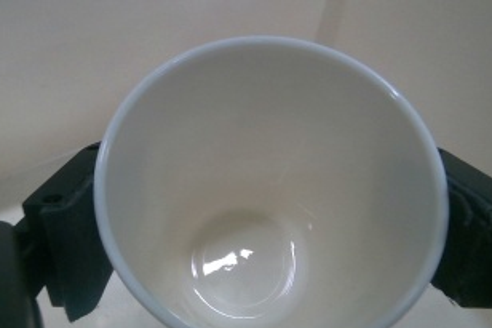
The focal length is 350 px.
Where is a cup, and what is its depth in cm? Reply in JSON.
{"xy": [270, 199], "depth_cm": 14.0}
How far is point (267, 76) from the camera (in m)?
0.098
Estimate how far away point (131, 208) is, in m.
0.091
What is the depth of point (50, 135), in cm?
16.9
